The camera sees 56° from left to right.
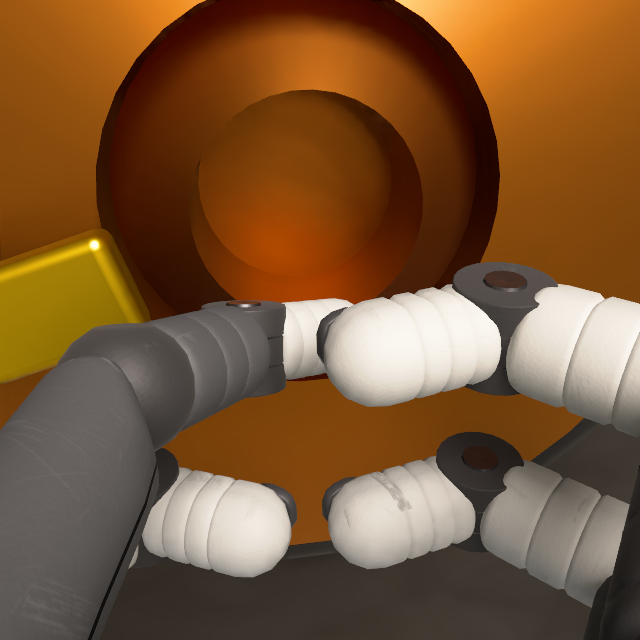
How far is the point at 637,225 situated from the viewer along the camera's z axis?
0.512 feet

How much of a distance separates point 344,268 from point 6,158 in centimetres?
8.3

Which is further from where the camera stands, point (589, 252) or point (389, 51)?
point (589, 252)

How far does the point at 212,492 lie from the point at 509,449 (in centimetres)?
5.6

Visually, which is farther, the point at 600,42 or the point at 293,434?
the point at 293,434

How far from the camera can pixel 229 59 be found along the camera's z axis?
0.122m

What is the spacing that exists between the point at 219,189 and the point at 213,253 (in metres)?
0.020

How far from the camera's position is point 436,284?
16.2cm

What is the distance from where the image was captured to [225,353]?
94 millimetres

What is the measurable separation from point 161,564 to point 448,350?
0.195 meters

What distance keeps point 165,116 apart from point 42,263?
0.040 m

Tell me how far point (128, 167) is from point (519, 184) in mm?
90

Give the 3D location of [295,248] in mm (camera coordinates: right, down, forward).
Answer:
(-7, -19, 162)

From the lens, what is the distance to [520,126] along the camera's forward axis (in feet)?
0.439

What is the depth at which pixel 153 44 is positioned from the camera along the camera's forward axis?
123 millimetres

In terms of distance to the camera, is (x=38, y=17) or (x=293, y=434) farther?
(x=293, y=434)

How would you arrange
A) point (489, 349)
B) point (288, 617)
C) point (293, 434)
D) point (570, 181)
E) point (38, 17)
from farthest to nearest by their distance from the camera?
point (288, 617)
point (293, 434)
point (570, 181)
point (38, 17)
point (489, 349)

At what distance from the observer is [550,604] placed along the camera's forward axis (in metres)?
0.275

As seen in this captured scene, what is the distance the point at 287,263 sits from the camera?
0.163 m

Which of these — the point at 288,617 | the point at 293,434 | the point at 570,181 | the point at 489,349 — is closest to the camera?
the point at 489,349

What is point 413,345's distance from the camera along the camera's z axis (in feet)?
0.277

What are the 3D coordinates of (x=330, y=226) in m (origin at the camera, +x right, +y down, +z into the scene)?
(0.003, -0.025, 0.160)

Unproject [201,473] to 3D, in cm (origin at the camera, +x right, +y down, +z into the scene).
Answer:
(-2.2, 2.9, 11.2)
